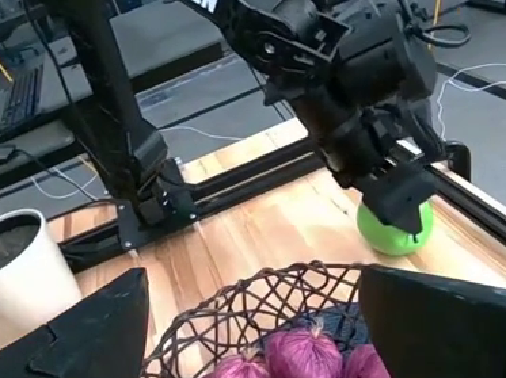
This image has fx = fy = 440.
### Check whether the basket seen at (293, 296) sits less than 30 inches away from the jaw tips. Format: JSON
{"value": true}

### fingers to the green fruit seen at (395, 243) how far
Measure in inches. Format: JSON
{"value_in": 17.3}

